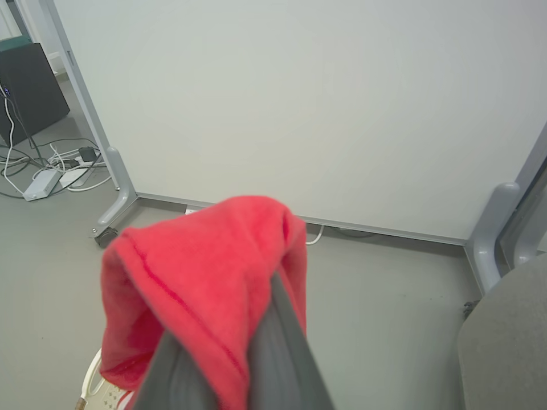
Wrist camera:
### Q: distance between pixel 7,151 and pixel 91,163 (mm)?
655 mm

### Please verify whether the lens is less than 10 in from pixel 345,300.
No

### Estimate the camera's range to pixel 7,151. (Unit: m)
1.296 m

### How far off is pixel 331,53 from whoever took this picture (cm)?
49.5 cm

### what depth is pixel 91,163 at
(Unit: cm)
114.0 cm

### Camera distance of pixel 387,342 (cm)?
57.6 cm

